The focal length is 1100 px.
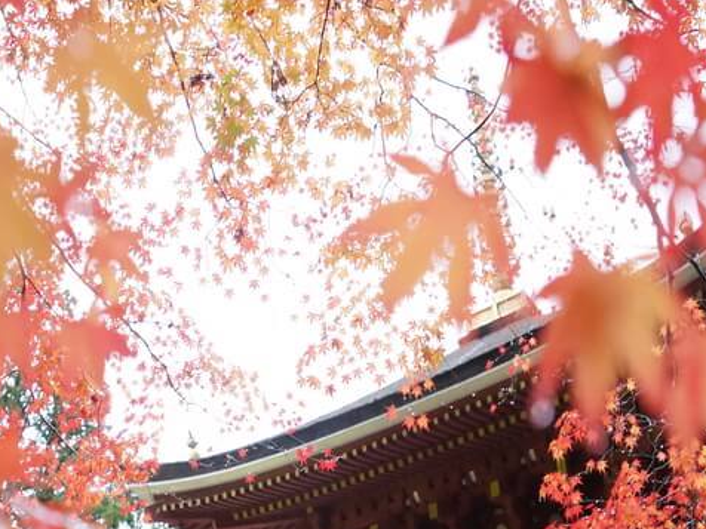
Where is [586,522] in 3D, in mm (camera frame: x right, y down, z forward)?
(1462, 1637, 7063)

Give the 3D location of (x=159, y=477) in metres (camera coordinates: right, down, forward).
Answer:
(-1.48, 1.64, 8.25)

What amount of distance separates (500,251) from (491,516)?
6.35 meters

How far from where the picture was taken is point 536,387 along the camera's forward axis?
6.72m

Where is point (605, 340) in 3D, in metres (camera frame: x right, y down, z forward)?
(0.32, 0.10, 1.43)

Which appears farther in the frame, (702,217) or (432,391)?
(432,391)

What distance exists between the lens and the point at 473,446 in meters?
7.41

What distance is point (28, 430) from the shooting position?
1761cm

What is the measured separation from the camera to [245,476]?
766 centimetres

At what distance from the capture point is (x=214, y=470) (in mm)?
7977

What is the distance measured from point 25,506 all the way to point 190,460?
6.64 m

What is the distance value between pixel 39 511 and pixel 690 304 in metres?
5.77

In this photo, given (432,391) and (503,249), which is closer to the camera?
(503,249)

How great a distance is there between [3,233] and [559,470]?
623 cm

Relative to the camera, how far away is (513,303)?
10032 mm

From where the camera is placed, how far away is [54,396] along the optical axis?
16281 mm

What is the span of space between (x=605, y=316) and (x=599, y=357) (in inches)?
2.1

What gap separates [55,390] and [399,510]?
3.84 m

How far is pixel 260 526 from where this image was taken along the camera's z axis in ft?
27.6

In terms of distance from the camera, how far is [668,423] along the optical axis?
6.79 metres
